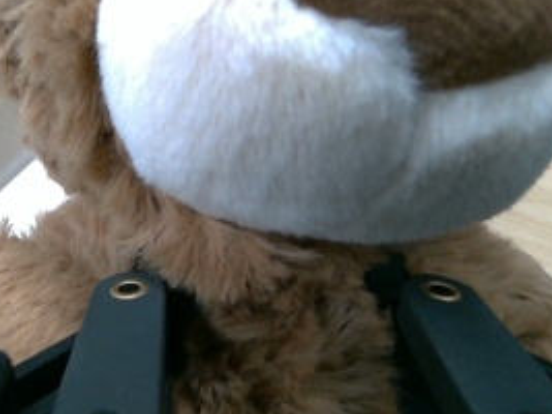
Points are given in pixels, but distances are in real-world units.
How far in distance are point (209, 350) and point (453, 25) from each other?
0.192 ft

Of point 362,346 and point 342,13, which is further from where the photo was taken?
point 362,346

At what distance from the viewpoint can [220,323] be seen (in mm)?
74

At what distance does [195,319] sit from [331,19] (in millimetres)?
51

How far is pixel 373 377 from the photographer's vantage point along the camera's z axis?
0.080 m

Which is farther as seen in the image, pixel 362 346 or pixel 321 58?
pixel 362 346

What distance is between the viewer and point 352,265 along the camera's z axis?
8.1 centimetres

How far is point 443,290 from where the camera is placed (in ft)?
0.258

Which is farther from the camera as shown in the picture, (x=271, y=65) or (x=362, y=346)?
(x=362, y=346)

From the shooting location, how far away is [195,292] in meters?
0.076

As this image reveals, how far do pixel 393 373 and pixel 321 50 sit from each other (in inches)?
2.20

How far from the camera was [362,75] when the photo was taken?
57mm

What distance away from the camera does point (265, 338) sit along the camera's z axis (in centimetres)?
7.5

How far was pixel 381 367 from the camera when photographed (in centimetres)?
8.1

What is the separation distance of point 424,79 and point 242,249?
0.121 feet

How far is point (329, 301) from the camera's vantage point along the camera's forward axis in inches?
3.14

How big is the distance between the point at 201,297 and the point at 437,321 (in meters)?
0.037

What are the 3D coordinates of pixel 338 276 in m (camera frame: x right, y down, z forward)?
(0.010, 0.012, 0.080)

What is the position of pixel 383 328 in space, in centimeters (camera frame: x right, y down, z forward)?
(1.8, 2.1, 8.1)

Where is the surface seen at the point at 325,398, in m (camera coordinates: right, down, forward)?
(0.008, 0.032, 0.077)
